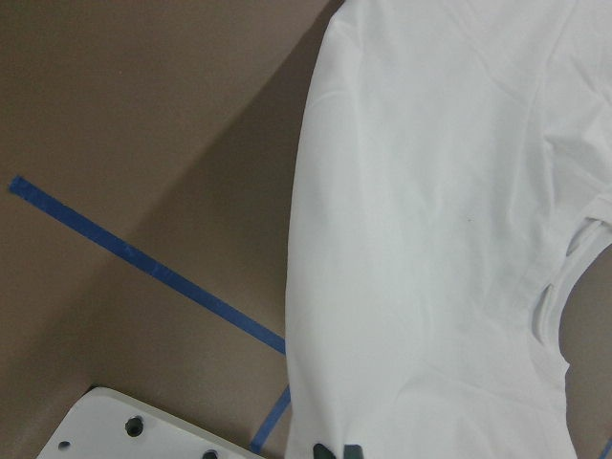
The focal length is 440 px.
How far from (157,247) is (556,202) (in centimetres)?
33.8

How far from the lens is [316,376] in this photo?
184mm

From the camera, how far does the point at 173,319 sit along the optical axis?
297 millimetres

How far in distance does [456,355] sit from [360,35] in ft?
0.855

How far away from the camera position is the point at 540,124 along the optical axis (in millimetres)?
376

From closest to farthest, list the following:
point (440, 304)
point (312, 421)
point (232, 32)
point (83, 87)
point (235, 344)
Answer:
point (312, 421)
point (83, 87)
point (232, 32)
point (235, 344)
point (440, 304)

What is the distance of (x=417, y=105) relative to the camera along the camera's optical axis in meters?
0.329

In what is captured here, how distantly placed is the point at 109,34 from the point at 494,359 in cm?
38.1

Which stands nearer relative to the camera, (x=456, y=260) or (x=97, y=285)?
(x=97, y=285)

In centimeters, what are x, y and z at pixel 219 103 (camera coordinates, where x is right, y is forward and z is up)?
(-5.7, 29.1, 8.4)

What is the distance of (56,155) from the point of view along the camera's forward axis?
26.2 cm

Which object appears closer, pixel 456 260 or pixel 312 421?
pixel 312 421

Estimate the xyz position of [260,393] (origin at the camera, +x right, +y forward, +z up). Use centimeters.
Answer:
(-3.4, 32.7, -11.9)

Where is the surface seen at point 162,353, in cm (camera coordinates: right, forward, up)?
(-9.6, 29.7, -8.1)

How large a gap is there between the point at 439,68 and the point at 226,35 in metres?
0.158

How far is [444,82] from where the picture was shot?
0.336 metres

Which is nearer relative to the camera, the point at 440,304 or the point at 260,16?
the point at 260,16

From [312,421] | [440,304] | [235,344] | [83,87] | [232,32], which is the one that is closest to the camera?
[312,421]

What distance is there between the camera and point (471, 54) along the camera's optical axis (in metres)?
0.342

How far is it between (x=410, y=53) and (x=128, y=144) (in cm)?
20.6

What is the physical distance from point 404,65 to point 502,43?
0.312ft

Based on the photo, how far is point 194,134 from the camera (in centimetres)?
28.8

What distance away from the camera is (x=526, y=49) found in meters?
0.362
